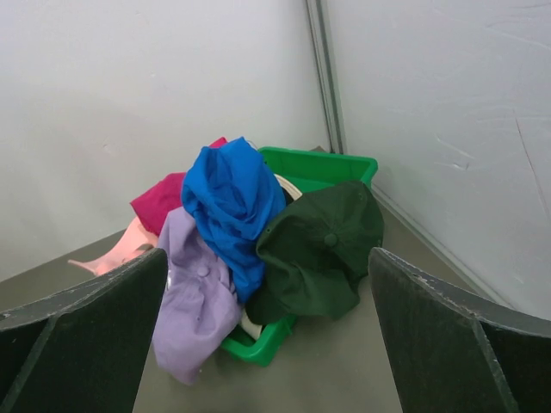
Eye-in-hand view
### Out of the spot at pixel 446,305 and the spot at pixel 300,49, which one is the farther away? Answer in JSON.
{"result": "spot at pixel 300,49"}

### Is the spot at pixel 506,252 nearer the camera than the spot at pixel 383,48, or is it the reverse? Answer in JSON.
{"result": "spot at pixel 506,252"}

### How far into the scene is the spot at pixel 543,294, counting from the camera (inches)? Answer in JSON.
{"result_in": 14.2}

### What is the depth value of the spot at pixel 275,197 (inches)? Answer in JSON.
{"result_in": 14.7}

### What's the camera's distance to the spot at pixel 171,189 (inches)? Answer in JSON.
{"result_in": 17.1}

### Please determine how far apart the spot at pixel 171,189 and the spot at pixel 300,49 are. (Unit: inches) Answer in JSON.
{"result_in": 14.8}

